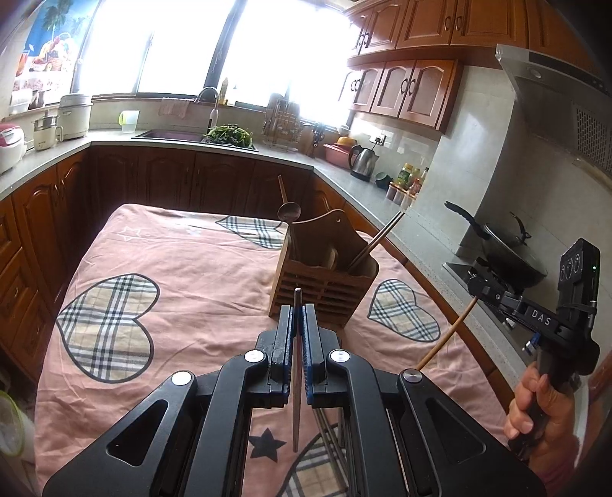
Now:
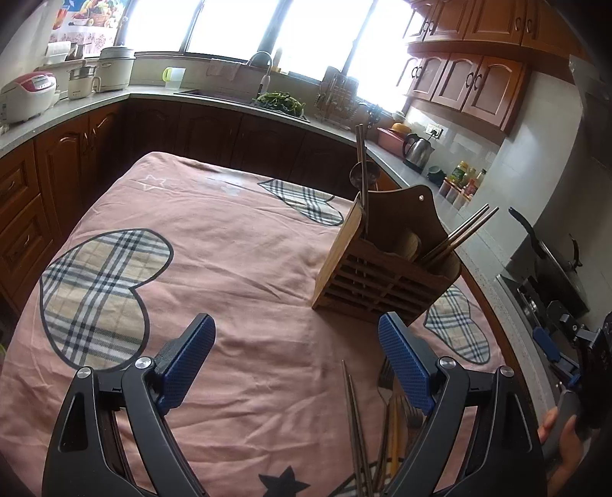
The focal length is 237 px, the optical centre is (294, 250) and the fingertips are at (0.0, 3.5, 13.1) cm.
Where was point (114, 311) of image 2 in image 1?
[125, 337]
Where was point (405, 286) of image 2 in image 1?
[335, 288]
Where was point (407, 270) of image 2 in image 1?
[332, 277]
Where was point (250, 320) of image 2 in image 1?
[223, 329]
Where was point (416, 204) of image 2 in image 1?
[335, 225]
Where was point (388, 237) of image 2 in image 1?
[318, 253]
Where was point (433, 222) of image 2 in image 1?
[352, 235]
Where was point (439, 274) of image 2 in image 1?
[360, 275]
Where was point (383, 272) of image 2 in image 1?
[313, 281]
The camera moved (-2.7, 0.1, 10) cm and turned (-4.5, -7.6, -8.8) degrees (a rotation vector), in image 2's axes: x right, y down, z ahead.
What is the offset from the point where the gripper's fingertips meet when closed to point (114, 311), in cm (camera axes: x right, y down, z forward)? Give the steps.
Same point in image 1: (125, 337)
Lens distortion: too large to triangulate
Depth by eye ≈ 18.3 cm
Right of the camera ≈ -18.3 cm
Down from the camera ≈ 6.2 cm
From the fingertips = (right, down, depth) − fingertips = (-18.3, 6.2, 18.3) − (0.0, 3.5, 13.1) = (-18.3, 2.7, 5.2) cm
Between the fingers? no
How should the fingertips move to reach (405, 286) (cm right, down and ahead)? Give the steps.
Same point in image 1: (335, 288)
Lens distortion: too large to triangulate
Depth by eye ≈ 24.9 cm
Right of the camera ≈ 12.7 cm
Down from the camera ≈ 4.1 cm
From the fingertips = (right, down, depth) − fingertips = (12.7, 4.1, 24.9) − (0.0, 3.5, 13.1) = (12.7, 0.6, 11.8) cm
Between the fingers? no
